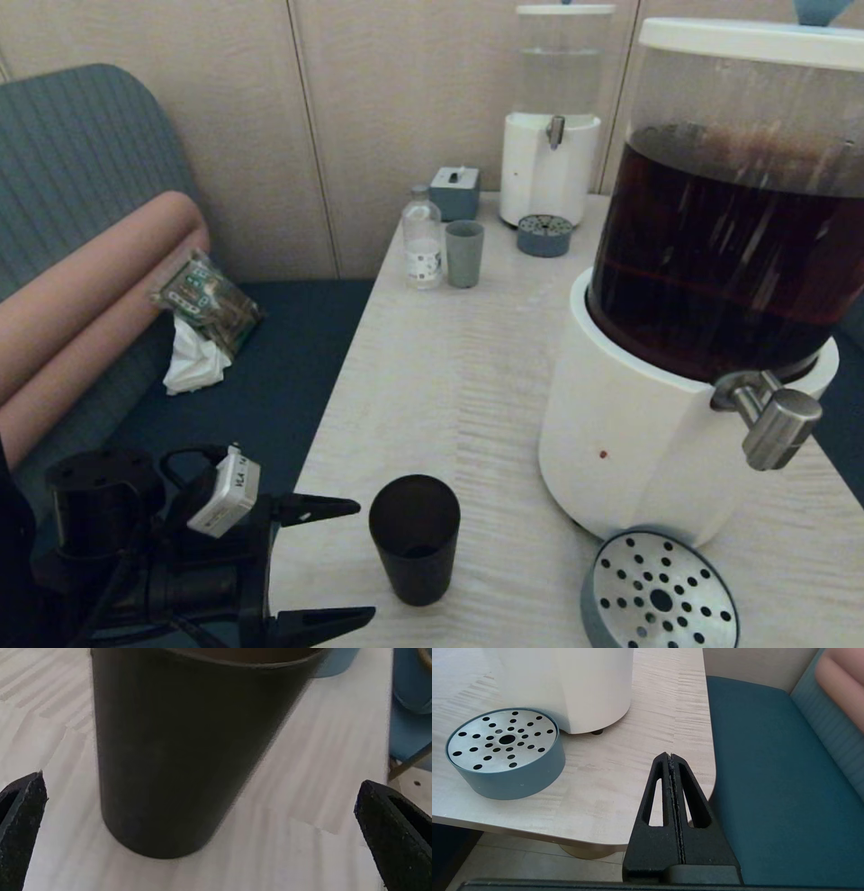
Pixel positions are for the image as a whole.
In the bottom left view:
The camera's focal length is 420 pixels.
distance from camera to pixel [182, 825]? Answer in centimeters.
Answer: ~18.7 cm
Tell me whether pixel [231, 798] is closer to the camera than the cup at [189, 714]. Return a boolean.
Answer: false
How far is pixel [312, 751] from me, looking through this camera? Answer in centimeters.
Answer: ~28.6 cm
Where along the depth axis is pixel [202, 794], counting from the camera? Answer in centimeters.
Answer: ~17.1 cm
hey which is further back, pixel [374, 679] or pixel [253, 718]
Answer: pixel [374, 679]
